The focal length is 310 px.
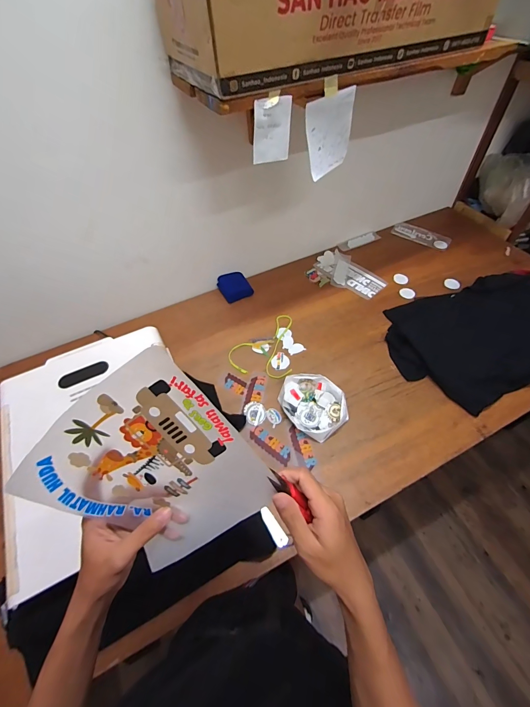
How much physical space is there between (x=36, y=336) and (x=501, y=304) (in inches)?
68.07

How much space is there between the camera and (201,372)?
998 millimetres

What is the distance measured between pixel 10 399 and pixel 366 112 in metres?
1.404

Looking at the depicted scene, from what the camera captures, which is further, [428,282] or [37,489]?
[428,282]

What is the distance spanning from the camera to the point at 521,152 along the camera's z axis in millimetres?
1371

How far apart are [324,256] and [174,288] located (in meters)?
0.630

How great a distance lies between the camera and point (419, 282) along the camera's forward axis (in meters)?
1.236

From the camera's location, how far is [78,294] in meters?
1.251

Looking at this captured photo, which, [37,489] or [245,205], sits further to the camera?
[245,205]

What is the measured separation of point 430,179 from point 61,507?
173.4 centimetres

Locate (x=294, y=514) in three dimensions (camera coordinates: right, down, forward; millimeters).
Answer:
(29, 158, 308)

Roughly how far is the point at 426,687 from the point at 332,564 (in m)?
1.341

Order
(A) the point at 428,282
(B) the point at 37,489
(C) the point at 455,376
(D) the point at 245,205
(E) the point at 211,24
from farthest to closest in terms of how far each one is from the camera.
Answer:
(A) the point at 428,282 → (D) the point at 245,205 → (C) the point at 455,376 → (E) the point at 211,24 → (B) the point at 37,489

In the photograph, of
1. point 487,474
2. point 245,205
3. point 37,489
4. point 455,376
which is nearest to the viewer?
point 37,489

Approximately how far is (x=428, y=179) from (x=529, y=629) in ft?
6.229

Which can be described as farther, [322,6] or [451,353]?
[451,353]

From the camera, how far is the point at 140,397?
301mm

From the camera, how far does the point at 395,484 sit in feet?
2.580

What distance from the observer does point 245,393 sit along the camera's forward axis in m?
0.953

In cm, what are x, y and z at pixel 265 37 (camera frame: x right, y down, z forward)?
(0.2, -50.9, 50.3)

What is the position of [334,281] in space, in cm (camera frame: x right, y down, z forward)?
(27.6, -28.3, 123.1)

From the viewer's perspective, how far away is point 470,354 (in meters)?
0.885

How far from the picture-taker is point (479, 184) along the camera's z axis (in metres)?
1.418
